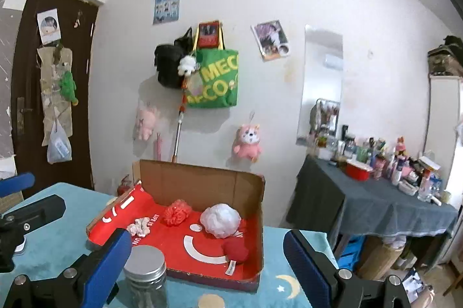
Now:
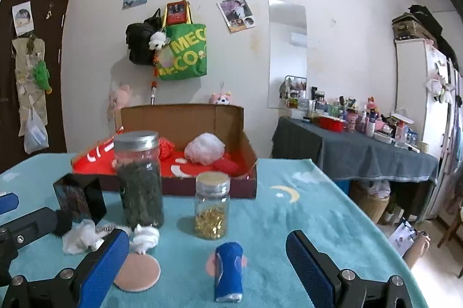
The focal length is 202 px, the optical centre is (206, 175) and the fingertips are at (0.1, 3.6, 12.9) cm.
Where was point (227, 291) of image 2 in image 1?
out of view
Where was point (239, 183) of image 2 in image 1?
[242, 285]
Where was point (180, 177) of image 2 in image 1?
[188, 273]
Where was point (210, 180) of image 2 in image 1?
out of view
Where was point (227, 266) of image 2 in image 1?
out of view
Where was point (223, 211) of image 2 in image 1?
out of view
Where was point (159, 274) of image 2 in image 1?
out of view
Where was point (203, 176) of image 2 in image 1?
[203, 300]
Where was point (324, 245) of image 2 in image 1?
out of view
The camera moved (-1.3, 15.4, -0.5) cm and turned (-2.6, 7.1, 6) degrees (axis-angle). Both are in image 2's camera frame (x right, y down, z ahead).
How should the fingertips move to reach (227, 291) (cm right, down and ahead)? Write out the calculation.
Match in image 1: out of view, so can't triangulate
Estimated depth ~ 16.1 cm
Right of the camera ~ 2.0 cm
Down from the camera ~ 10.6 cm
From the fingertips = (right, down, depth) - fingertips = (2.0, 10.6, 16.1) - (0.1, 3.6, 12.9) = (1.9, 7.0, 3.2) cm
Between the fingers? no
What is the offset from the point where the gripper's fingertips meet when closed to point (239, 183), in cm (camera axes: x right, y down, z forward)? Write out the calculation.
Match in image 1: (242, 285)
Lens distortion: too large to triangulate
Estimated depth ~ 32.5 cm
Right of the camera ~ 5.5 cm
Down from the camera ~ 1.3 cm
From the fingertips = (right, down, depth) - fingertips = (5.5, 1.3, 32.5) - (0.1, 3.6, 12.9) = (5.4, -2.3, 19.6) cm
Between the fingers? no
